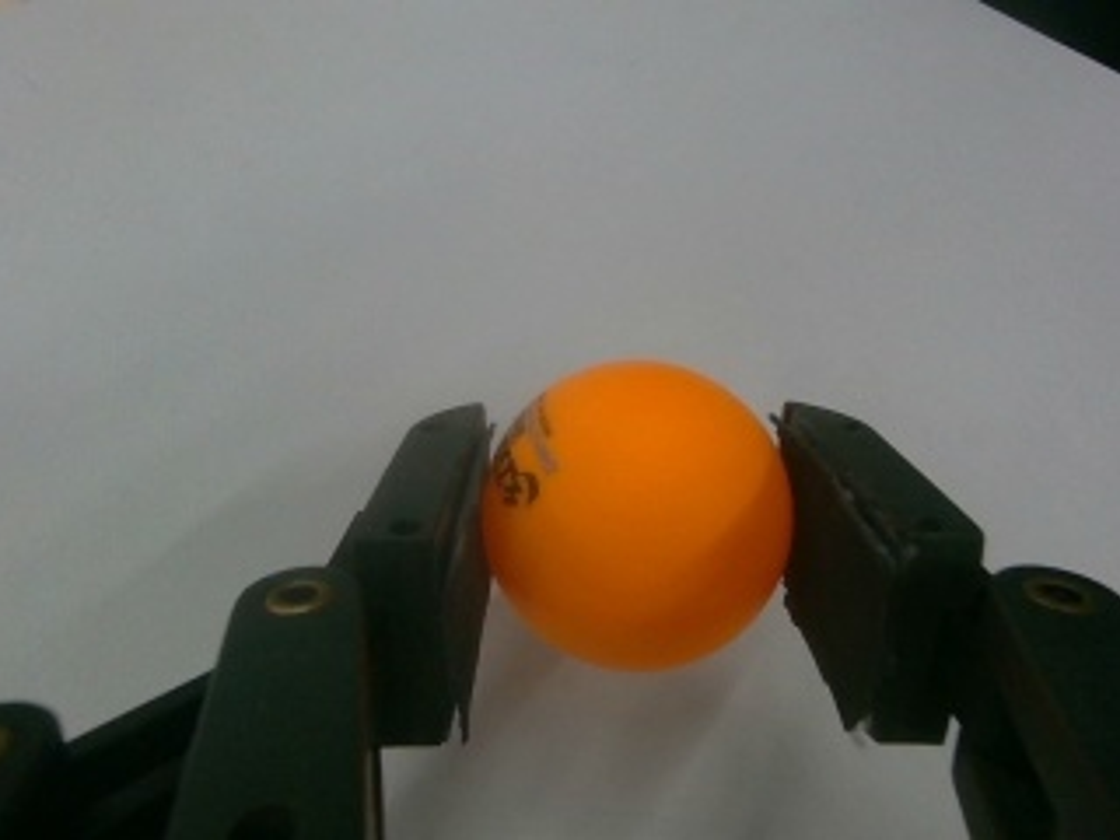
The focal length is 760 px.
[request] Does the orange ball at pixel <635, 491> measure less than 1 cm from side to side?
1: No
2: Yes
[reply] 1: No
